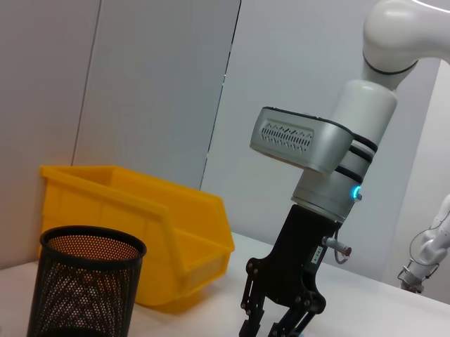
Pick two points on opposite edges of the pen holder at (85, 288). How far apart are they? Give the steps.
Actual size ≈ 7.6 cm
Opposite edges: (36, 278), (135, 292)
Size in the image = sqrt((135 - 36)^2 + (292 - 278)^2) = 100 px
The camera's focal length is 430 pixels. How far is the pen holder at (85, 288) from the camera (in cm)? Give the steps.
Distance from the camera = focal length * actual size / size in the image = 430 * 7.6 / 100 = 32.7 cm
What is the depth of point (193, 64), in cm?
78.9
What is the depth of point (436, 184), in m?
2.359
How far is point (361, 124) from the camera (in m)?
0.419
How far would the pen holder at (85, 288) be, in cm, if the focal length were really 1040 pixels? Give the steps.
Distance from the camera = focal length * actual size / size in the image = 1040 * 7.6 / 100 = 79.0 cm
